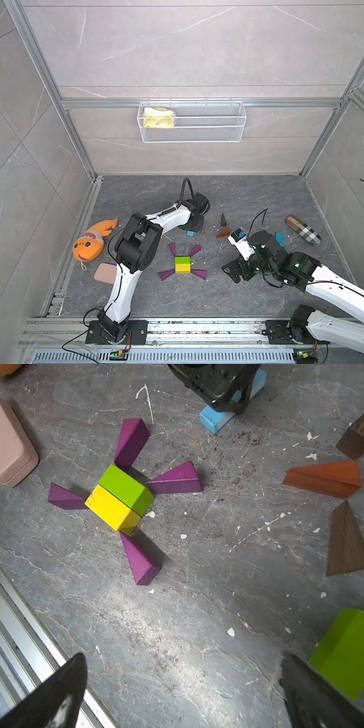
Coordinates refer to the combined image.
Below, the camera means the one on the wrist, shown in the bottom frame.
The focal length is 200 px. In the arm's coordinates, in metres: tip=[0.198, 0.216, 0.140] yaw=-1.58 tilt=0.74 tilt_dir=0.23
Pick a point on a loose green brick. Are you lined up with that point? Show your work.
Loose green brick: at (352, 650)
Going straight down, the gripper lands at: (214, 628)
Gap right in the picture ≈ 0.113 m
Gap up in the picture ≈ -0.009 m
Picture right, in the arm's axes = (cos(yaw), sin(yaw)) = (cos(-1.58), sin(-1.58)) = (-0.009, -1.000)
Picture up, in the arm's axes = (-sin(yaw), cos(yaw)) = (1.000, -0.009)
Move = gap right · picture right + gap up · picture up = 0.113 · (-0.009, -1.000) + (-0.009) · (1.000, -0.009) = (-0.010, -0.113) m
Target = tip + move = (0.198, 0.216) + (-0.010, -0.113) = (0.188, 0.103) m
Length of the move = √((-0.010)² + (-0.113)²) = 0.113 m
Lined up (within 0.02 m)? 0.113 ≥ 0.02, so no
